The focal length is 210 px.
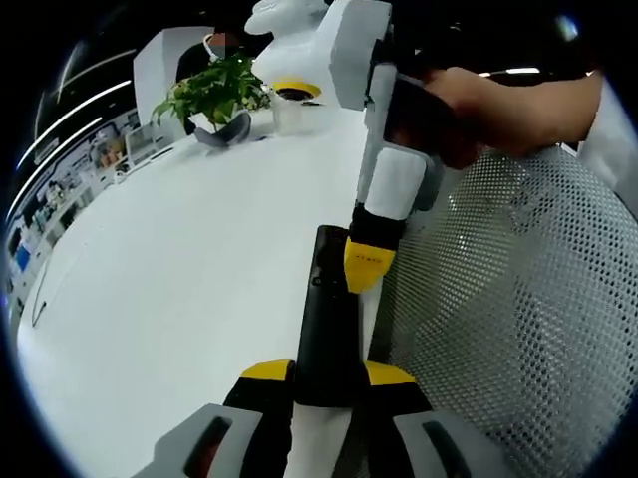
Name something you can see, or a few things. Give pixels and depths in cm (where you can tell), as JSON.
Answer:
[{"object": "grey mesh chair", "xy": [508, 319]}, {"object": "clear cup", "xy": [288, 109]}, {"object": "long black remote", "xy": [326, 319], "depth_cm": 12.3}, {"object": "potted plant", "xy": [213, 88]}]

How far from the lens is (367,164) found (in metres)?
0.077

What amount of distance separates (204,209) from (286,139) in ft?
1.113

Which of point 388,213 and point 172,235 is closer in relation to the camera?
point 388,213

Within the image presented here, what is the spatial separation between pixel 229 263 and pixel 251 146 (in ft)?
1.345

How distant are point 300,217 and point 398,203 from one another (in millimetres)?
165

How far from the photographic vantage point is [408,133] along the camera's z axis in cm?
6.7

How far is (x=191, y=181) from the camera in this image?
1.103 feet

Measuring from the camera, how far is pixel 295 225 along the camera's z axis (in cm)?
22.3

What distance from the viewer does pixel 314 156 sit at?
37.7 cm

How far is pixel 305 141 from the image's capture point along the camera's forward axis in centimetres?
46.2

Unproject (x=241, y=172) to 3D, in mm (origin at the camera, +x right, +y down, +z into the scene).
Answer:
(-160, -153, 338)

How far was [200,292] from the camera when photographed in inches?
6.36

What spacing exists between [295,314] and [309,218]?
118mm

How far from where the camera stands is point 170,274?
17.4cm

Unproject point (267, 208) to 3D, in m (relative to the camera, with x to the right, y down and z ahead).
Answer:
(-0.077, -0.060, 0.248)

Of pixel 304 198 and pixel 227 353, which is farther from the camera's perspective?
pixel 304 198

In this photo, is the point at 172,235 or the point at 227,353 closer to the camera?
the point at 227,353
